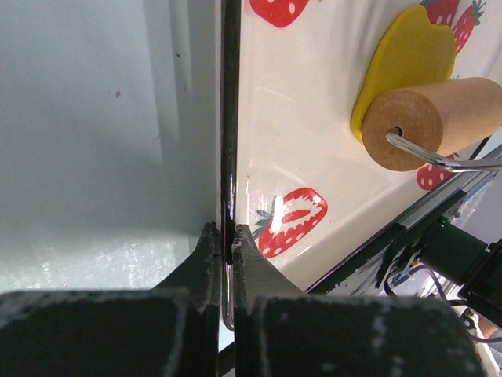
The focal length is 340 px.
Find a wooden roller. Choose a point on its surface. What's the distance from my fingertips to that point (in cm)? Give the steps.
Where the fingertips would meet: at (229, 232), depth ≈ 14.9 cm
Wooden roller: at (446, 114), depth ≈ 15.0 cm
Ahead = object depth − fingertip depth = 15.0 − 14.9 = 0.1 cm
Right of the fingertips ≈ 9.7 cm
Down from the fingertips ≈ -5.2 cm
Straight-line distance = √(ahead² + right² + down²) = √(0.1² + 9.7² + (-5.2)²) = 11.0 cm
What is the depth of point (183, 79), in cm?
10.5
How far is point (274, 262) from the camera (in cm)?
20.3
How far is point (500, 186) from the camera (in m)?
0.629
